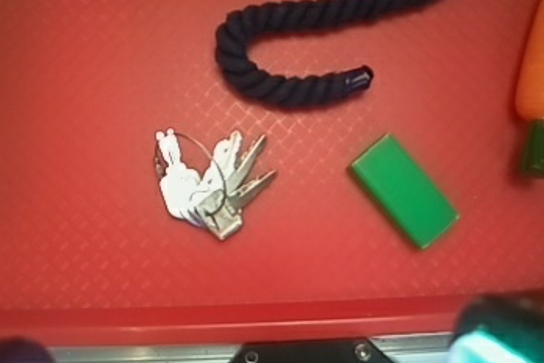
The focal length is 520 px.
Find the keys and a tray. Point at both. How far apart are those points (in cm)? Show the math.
Keys: at (211, 185), depth ~ 29.2 cm
Tray: at (75, 279), depth ~ 28.7 cm
Offset in the image plane ~ 9.3 cm
Depth offset = 29.2 - 28.7 = 0.5 cm
Total distance = sqrt(offset in the image plane**2 + depth offset**2) = sqrt(9.3**2 + 0.5**2) = 9.3 cm
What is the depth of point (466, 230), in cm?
29.5
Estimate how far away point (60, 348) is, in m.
0.285
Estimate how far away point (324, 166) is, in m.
0.298
